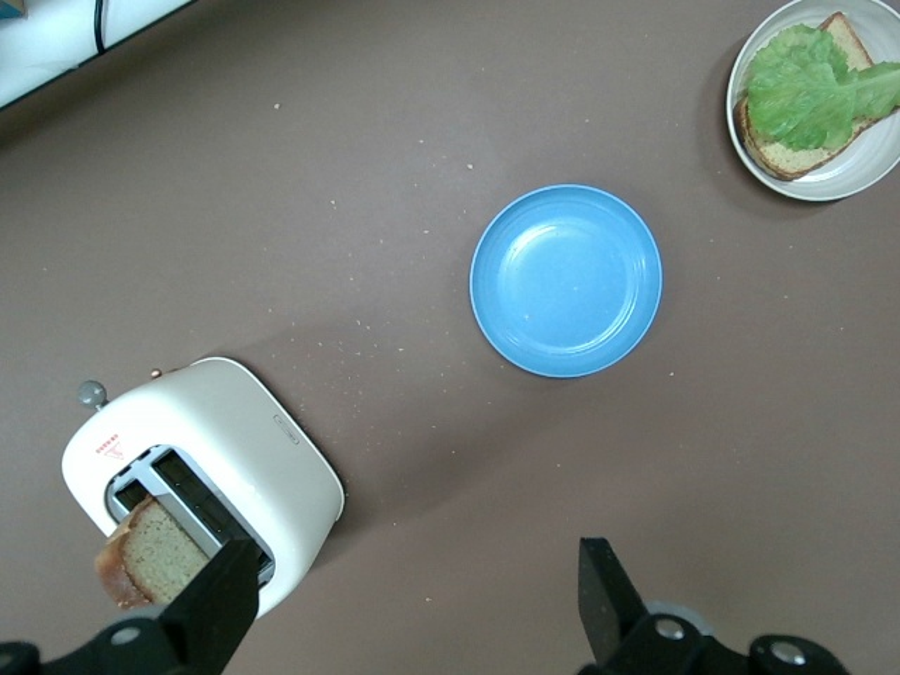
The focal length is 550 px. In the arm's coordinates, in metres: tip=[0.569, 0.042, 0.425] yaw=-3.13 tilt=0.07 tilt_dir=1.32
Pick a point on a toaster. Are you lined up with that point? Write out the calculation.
Toaster: pixel (201, 439)
Spot straight below the gripper: (452, 338)
Error right in the image ≈ -0.205 m
Error up in the image ≈ -0.057 m
Image right, in the arm's axes = (cos(yaw), sin(yaw)) = (cos(-3.13), sin(-3.13)) = (-1.000, -0.012)
Image up, in the arm's axes = (-sin(yaw), cos(yaw)) = (0.012, -1.000)
Move = error right × image right + error up × image up = -0.205 × (-1.000, -0.012) + (-0.057) × (0.012, -1.000) = (0.204, 0.059) m
Goal = tip + move = (0.569, 0.042) + (0.204, 0.059) = (0.773, 0.101) m
Distance to move = √(0.204² + 0.059²) = 0.212 m
Lined up (within 0.02 m)? 0.212 ≥ 0.02, so no
